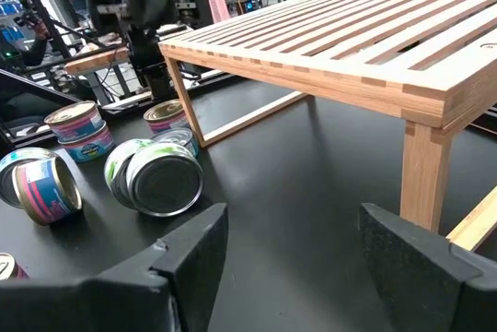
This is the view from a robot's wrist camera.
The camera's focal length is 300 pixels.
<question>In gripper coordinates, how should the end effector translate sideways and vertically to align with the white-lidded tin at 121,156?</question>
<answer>Left: 17.8 centimeters, then down: 5.5 centimeters.</answer>
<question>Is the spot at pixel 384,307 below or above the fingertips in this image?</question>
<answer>Below.</answer>
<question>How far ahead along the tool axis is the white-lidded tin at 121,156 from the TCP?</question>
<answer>Approximately 23.1 centimeters.</answer>
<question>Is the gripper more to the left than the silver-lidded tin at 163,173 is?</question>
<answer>No.</answer>
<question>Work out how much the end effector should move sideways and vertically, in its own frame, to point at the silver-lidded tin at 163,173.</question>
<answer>Left: 12.5 centimeters, then down: 6.9 centimeters.</answer>
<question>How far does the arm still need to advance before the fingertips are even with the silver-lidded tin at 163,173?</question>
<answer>Approximately 21.4 centimeters.</answer>
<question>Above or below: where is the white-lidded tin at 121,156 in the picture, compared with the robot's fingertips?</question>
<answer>Above.</answer>
